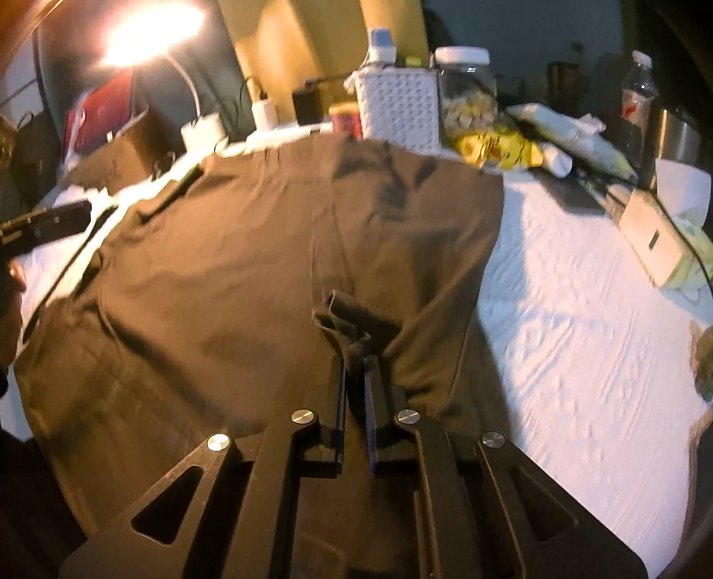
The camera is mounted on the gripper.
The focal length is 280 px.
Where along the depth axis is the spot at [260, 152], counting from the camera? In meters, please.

0.351 meters

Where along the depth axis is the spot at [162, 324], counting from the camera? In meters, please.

0.173 meters

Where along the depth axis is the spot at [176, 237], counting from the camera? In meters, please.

0.252 meters

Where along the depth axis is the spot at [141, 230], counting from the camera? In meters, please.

0.277 meters

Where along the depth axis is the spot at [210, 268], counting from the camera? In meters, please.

0.209 meters

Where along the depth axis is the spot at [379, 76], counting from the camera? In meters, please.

0.238 meters

